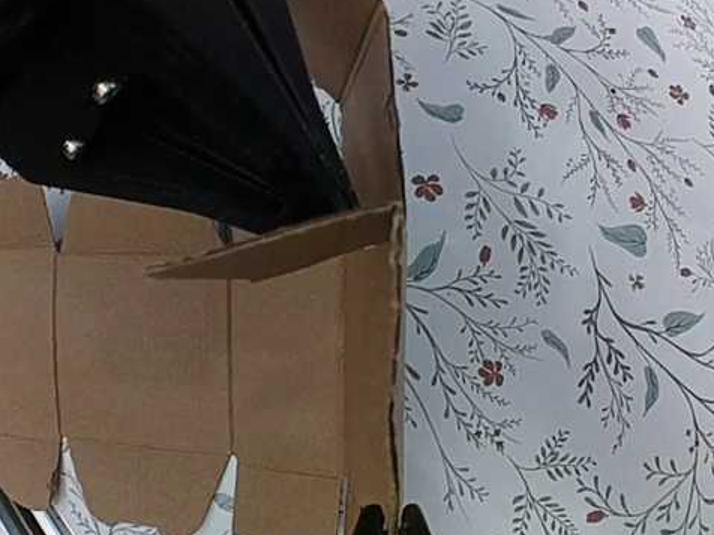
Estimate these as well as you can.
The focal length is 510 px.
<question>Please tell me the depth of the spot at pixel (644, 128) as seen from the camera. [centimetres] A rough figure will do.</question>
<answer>roughly 29 cm</answer>
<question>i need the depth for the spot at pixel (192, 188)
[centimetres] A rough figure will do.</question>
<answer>roughly 11 cm</answer>
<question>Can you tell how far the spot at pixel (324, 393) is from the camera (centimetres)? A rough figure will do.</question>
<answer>roughly 24 cm</answer>
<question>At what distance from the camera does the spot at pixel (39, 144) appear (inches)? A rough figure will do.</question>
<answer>roughly 4 in</answer>
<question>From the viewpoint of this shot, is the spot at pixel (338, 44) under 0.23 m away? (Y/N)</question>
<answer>Y</answer>
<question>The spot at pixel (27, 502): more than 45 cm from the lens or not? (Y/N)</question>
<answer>N</answer>
